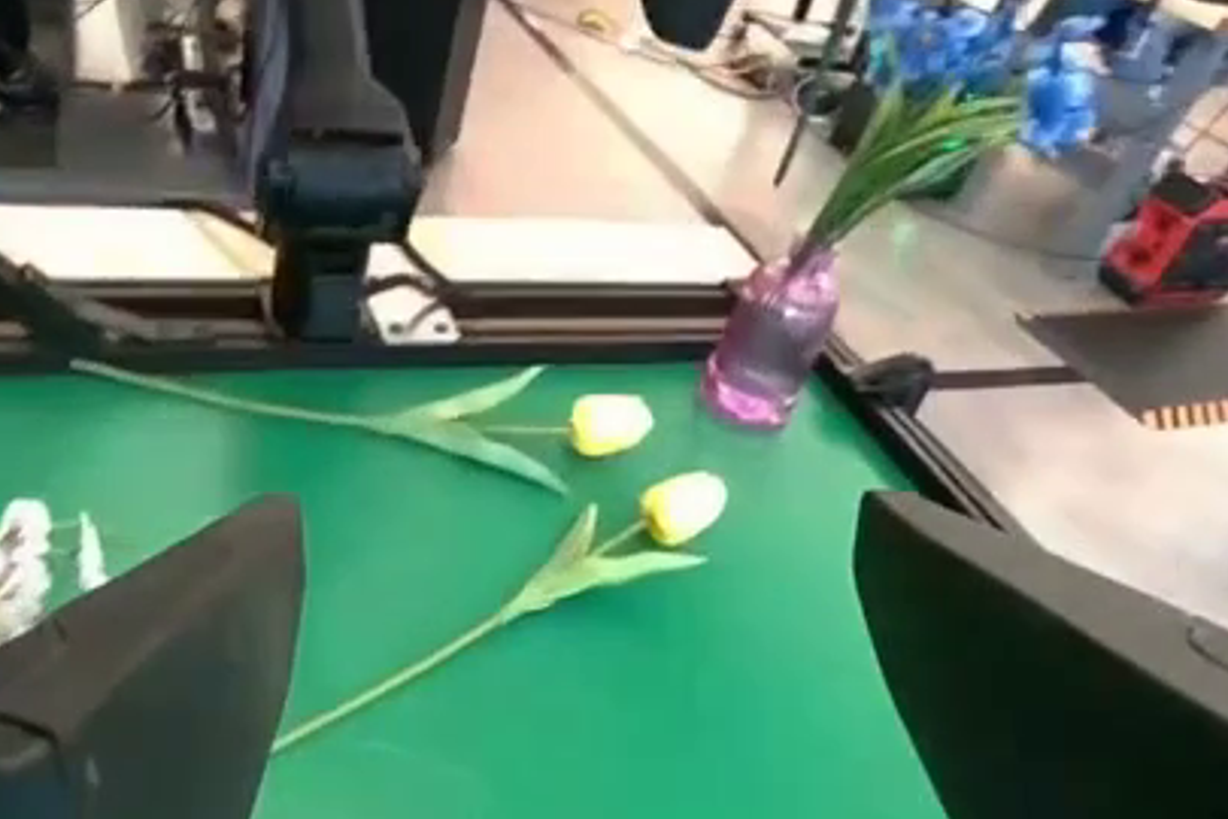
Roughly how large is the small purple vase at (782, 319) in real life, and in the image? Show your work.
True size ≈ 12.4 cm
Endpoints: (731, 421), (817, 250)
Apparent size = √((817 - 731)² + (421 - 250)²) = 191 px
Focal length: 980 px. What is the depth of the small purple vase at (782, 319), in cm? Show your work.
Distance = focal length · true size / apparent size = 980 · 12.4 / 191 = 63.6 cm
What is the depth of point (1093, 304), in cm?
307.3
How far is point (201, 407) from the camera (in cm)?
56.0
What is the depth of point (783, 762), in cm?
45.0
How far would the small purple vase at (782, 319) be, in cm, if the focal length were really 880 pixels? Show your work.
Distance = focal length · true size / apparent size = 880 · 12.4 / 191 = 57.1 cm
